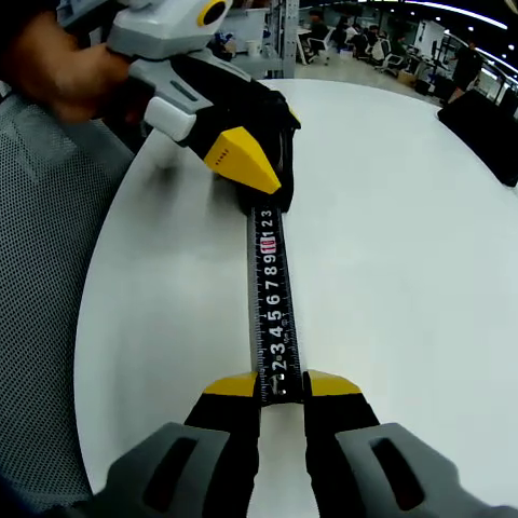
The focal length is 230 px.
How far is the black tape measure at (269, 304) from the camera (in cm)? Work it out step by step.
Real size: about 2.4 cm
Endpoints: (251, 307), (292, 302)
Size in pixels = sqrt((292 - 251)^2 + (307 - 302)^2) = 41 px
Depth = focal length * real size / size in pixels = 230 * 2.4 / 41 = 13.5 cm
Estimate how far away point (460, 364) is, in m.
0.119
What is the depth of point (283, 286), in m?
0.138
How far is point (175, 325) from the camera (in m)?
0.139
